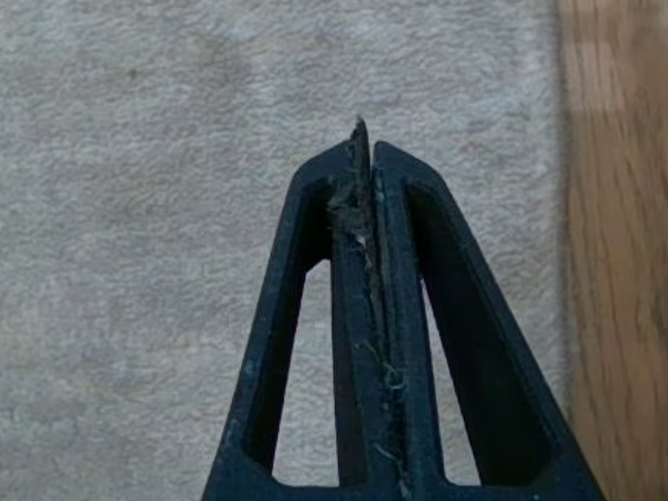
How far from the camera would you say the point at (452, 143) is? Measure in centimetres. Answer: 53.0 centimetres
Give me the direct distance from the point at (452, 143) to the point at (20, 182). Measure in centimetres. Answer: 23.6 centimetres
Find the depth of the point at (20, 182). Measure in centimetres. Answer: 53.7 centimetres
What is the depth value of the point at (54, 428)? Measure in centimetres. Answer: 56.2 centimetres
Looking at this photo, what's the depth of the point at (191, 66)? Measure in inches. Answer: 20.7 inches
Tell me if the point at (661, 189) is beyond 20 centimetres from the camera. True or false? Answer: true
